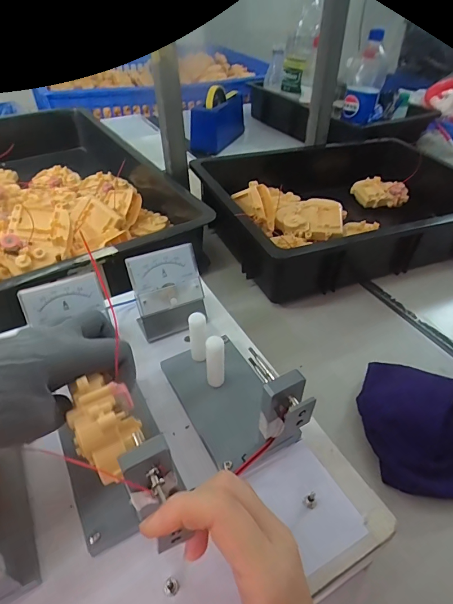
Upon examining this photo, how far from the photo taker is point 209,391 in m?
0.329

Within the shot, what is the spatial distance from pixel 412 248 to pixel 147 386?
0.404 meters

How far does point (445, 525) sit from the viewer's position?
1.041 feet

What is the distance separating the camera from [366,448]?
358 mm

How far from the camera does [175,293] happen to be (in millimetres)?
369

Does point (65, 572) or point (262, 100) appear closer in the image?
point (65, 572)

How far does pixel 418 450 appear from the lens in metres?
0.338

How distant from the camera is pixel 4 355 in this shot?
0.216 m

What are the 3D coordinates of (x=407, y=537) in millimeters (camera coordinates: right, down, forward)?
(152, 198, 320)

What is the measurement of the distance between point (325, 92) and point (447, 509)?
0.633m

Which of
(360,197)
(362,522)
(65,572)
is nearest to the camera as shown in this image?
(65,572)

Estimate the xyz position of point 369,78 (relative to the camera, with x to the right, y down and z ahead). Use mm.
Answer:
(317, -496, 847)

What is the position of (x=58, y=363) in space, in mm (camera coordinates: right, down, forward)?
(-99, 36, 226)

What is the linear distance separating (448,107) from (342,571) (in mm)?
1152

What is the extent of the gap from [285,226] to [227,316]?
211 mm

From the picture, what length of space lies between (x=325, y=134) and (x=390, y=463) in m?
0.586

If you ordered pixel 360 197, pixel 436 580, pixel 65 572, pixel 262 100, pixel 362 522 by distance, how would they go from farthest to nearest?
pixel 262 100 > pixel 360 197 > pixel 436 580 > pixel 362 522 > pixel 65 572

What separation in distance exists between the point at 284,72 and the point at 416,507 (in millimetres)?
1014

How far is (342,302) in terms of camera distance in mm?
512

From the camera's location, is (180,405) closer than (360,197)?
Yes

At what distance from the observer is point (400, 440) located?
1.128 ft

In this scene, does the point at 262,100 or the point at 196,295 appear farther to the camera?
the point at 262,100

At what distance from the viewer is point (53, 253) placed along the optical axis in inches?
17.55
